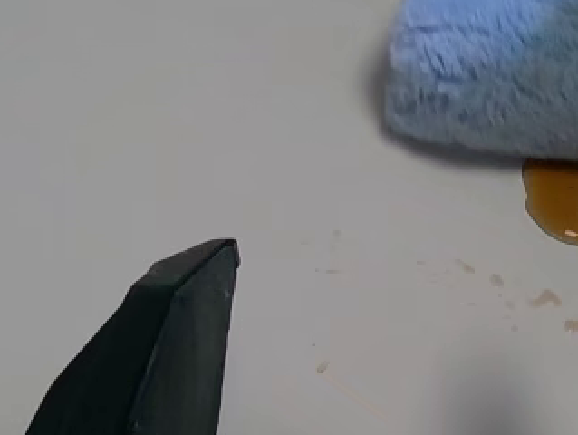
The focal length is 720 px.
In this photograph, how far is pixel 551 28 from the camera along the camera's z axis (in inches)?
8.39

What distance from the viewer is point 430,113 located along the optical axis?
230mm

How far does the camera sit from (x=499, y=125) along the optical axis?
228 millimetres

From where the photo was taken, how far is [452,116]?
228 mm

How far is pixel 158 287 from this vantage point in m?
0.10

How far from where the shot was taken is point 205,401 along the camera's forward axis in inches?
4.13

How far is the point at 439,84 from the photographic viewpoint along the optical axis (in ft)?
0.73
